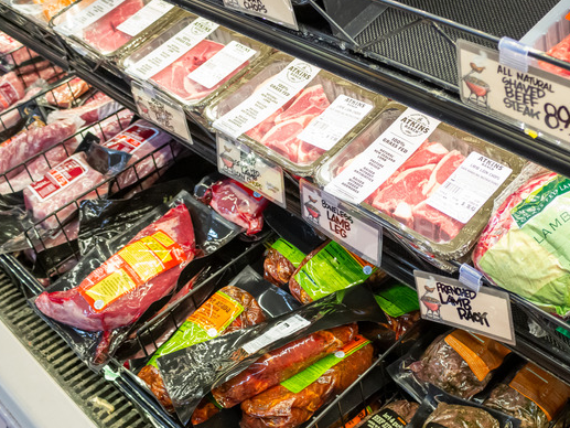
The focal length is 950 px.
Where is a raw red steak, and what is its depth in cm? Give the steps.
Position in the image: (126, 278)
Opposite edges: (61, 322), (192, 231)
Apparent size = √((192 − 61)² + (322 − 231)²) = 160 px
True size ≈ 18.9 cm
Distance = focal length × true size / apparent size = 950 × 18.9 / 160 = 112.2 cm
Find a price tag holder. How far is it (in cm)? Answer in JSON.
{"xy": [527, 97], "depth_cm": 71.9}
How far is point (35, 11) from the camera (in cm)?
129.5
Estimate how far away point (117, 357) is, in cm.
115.3
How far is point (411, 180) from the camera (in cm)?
94.4
